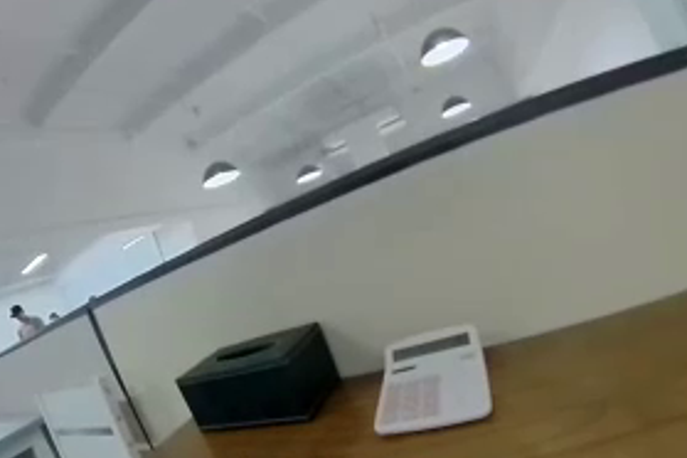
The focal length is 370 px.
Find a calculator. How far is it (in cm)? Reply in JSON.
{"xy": [439, 380], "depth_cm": 38.0}
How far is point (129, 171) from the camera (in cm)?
485.6
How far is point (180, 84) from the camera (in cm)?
404.2
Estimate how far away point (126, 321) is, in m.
0.742
